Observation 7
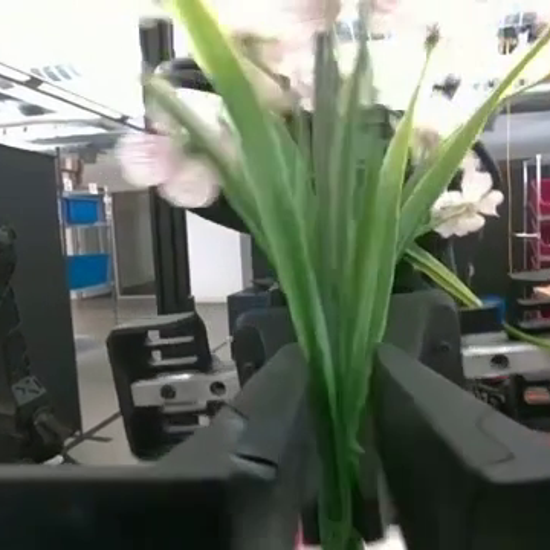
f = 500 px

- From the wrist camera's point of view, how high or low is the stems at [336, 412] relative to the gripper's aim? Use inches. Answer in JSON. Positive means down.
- {"down_in": 0.3}
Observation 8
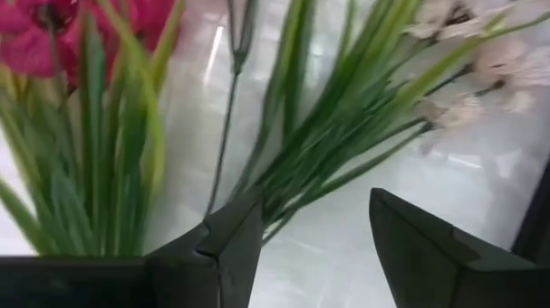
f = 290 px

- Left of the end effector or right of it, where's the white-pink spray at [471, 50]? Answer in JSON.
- {"result": "right"}
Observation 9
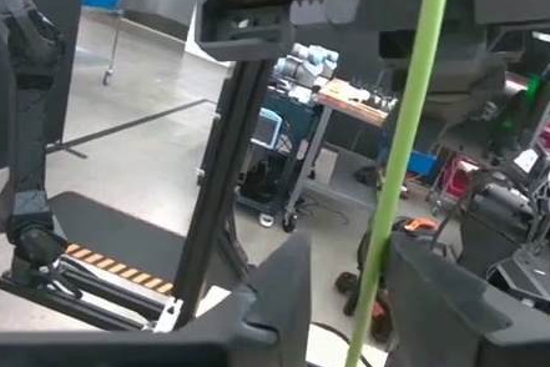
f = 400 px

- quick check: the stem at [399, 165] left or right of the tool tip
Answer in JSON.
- {"result": "right"}
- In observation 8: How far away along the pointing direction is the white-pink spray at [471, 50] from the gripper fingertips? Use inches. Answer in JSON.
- {"result_in": 1.5}
